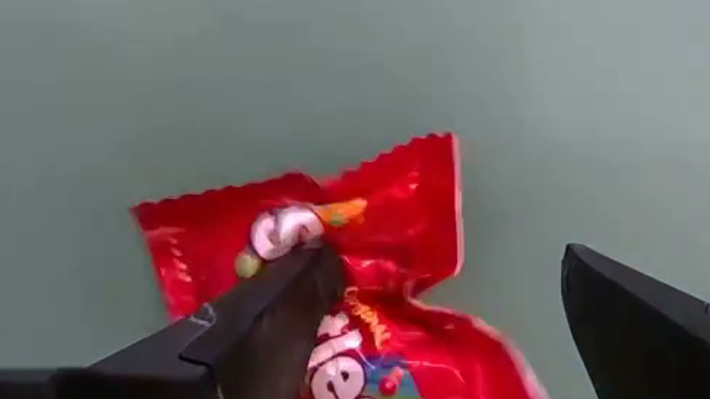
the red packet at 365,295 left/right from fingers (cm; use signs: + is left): 1.9
